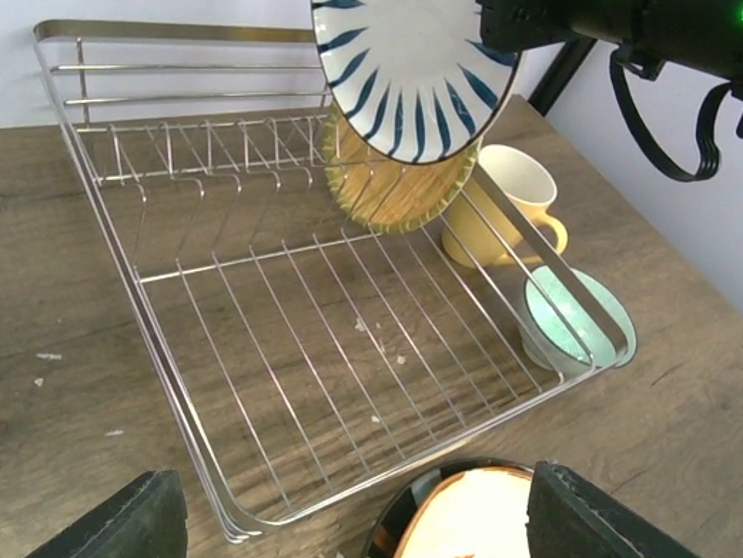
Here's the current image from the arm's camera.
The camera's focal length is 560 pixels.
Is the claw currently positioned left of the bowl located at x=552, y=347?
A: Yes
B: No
A: Yes
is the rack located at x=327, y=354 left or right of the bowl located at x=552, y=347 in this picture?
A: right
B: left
B: left
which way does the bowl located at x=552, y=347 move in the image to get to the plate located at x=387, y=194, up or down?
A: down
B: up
B: up
